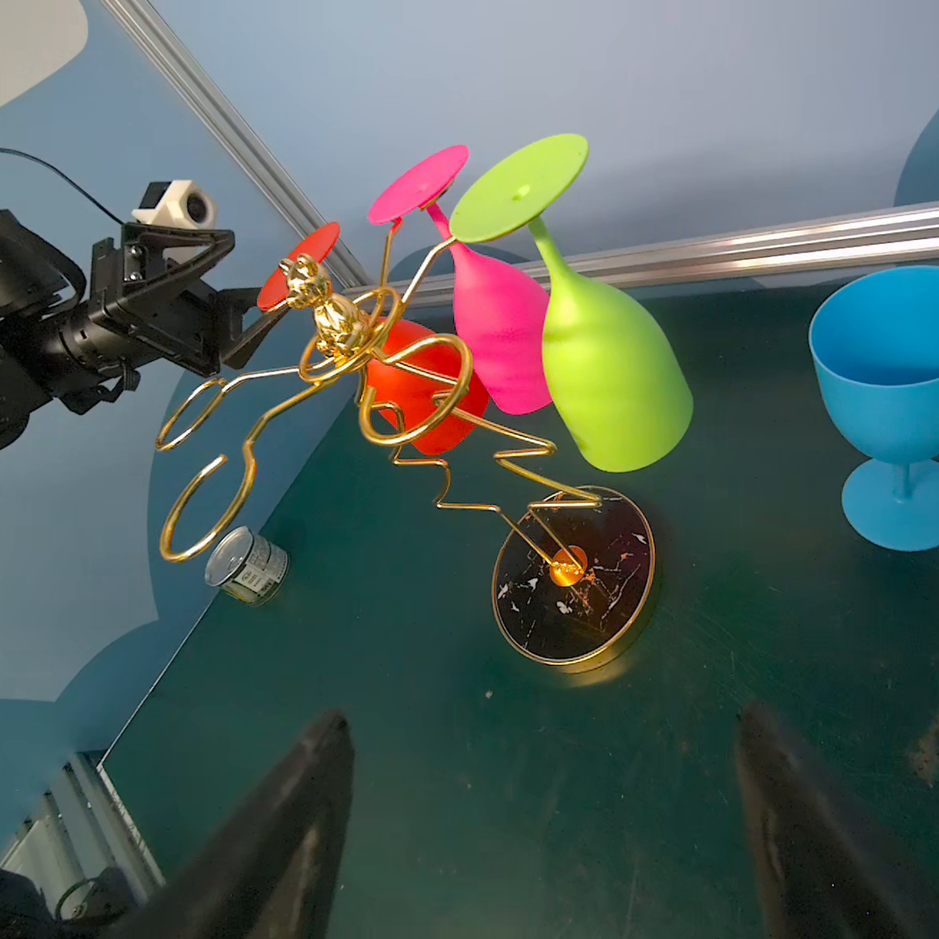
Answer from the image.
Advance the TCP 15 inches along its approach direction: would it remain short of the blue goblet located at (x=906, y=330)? No
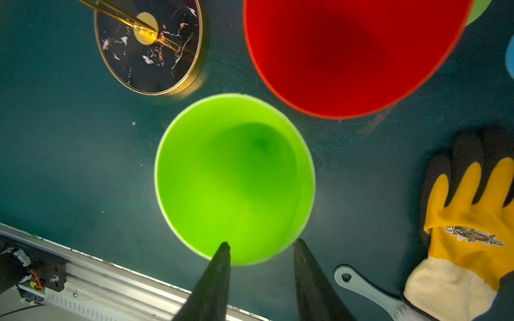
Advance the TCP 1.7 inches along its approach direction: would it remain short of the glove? Yes
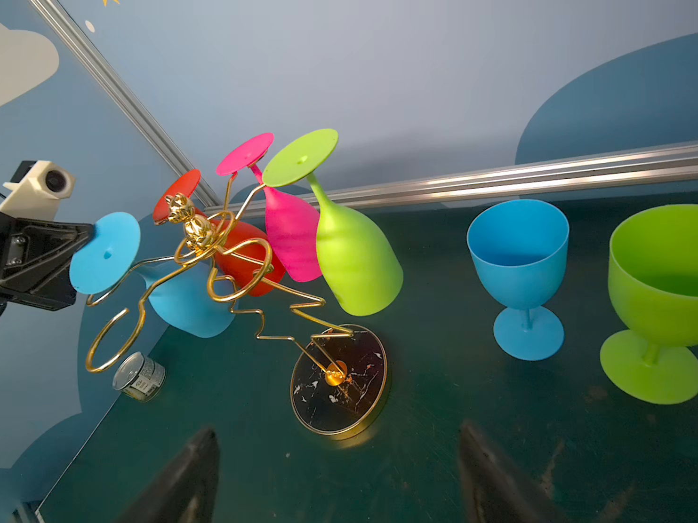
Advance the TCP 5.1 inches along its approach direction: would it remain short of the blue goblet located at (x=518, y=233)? Yes
